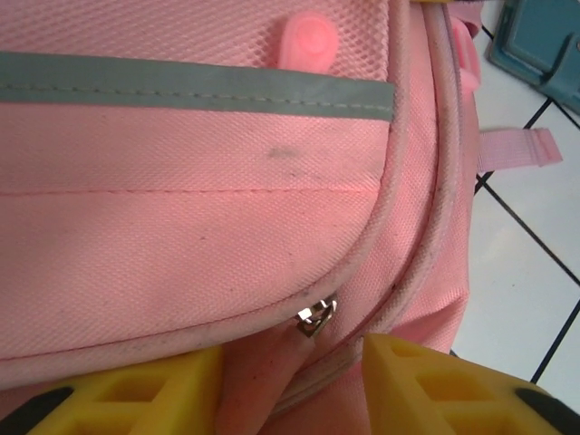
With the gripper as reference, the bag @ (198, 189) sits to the left.
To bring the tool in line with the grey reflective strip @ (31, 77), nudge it left.
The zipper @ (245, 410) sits 0.020 m from the gripper's fingertips.
